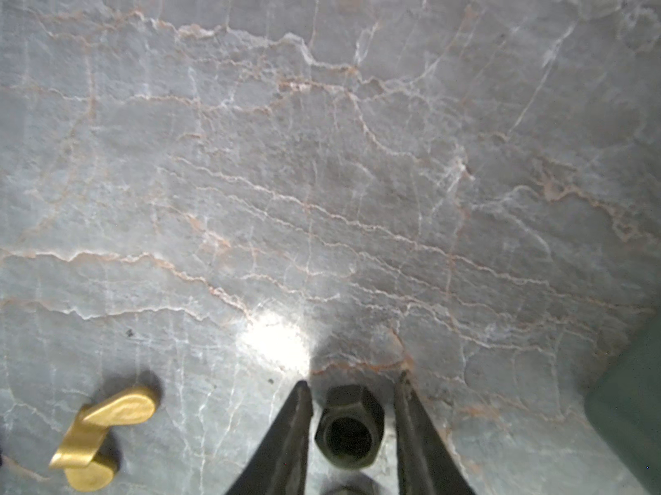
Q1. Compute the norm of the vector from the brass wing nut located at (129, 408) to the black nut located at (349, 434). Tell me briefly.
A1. About 8.3 cm, straight-line.

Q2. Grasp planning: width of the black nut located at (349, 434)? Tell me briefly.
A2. Looks like 2.0 cm.

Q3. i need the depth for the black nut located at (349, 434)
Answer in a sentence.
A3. I'd say 9.4 cm.

